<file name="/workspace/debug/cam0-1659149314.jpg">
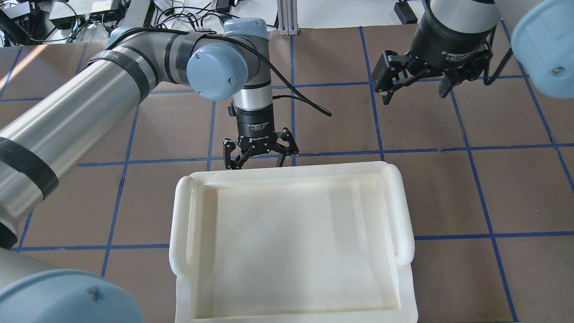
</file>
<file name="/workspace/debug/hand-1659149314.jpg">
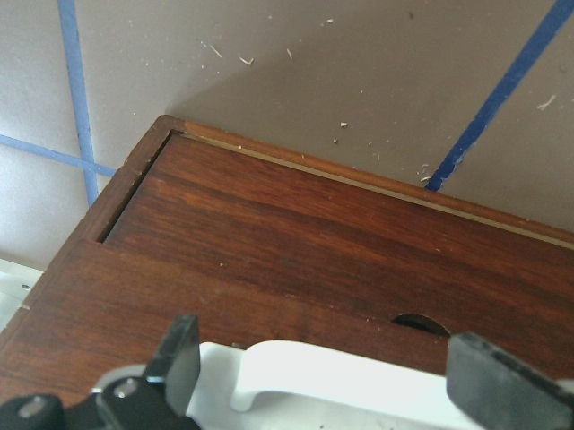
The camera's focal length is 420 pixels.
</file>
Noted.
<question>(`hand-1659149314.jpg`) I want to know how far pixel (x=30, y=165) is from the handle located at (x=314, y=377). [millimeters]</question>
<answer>~285 millimeters</answer>
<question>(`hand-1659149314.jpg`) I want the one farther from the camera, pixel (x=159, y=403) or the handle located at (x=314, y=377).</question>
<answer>I'd go with the handle located at (x=314, y=377).</answer>
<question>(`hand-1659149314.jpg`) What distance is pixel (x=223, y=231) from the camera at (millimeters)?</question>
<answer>The depth is 212 millimeters.</answer>
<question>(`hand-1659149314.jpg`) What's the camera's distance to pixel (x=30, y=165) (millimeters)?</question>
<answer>Somewhere near 326 millimeters.</answer>
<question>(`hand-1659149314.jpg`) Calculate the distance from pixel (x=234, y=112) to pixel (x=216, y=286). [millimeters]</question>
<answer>About 119 millimeters, straight-line.</answer>
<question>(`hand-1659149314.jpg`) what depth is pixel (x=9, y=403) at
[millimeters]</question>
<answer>94 millimeters or so.</answer>
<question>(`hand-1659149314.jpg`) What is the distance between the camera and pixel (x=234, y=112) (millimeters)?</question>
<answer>Looks like 257 millimeters.</answer>
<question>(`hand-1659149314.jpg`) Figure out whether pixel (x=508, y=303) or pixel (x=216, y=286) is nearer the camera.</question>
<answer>pixel (x=216, y=286)</answer>
